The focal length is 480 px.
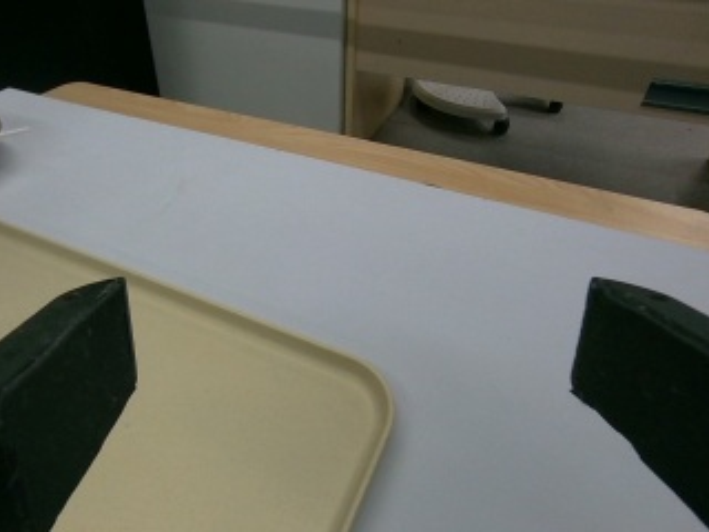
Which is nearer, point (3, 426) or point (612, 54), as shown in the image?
point (3, 426)

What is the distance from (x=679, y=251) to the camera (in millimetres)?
381

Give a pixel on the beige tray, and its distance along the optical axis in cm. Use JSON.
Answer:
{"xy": [182, 375], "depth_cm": 26.5}

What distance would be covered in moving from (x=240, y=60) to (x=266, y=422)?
1524 millimetres

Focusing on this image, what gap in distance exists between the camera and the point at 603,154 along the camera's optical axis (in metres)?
1.705

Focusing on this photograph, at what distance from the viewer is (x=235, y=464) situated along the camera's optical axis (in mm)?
229

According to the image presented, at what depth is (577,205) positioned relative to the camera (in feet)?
1.497

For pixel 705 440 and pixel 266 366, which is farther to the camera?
pixel 266 366

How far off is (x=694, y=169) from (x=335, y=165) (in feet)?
5.374

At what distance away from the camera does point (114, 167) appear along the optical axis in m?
0.437

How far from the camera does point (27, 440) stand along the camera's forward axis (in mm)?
59

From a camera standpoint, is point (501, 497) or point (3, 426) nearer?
point (3, 426)

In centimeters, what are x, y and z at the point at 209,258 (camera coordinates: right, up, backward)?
(-10.7, 0.6, -34.5)

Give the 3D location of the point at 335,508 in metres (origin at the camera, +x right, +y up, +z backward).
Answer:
(-0.009, -0.110, -0.217)

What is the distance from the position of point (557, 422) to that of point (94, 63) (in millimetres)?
1636

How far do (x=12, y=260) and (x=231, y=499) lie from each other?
250 millimetres

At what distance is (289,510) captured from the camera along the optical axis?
21.5 cm

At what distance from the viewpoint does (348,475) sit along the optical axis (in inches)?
9.03
